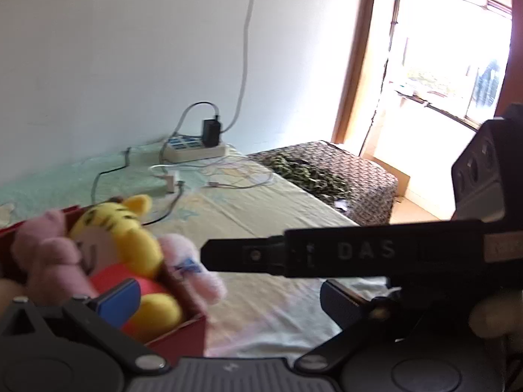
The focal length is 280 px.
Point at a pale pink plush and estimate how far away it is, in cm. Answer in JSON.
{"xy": [181, 254], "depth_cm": 34.2}
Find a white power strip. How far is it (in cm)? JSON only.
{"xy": [181, 148], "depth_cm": 67.4}
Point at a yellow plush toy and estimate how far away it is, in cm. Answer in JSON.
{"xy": [109, 234], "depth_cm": 23.2}
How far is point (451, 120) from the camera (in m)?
1.72
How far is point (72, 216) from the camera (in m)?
0.27
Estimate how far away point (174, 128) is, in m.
0.79
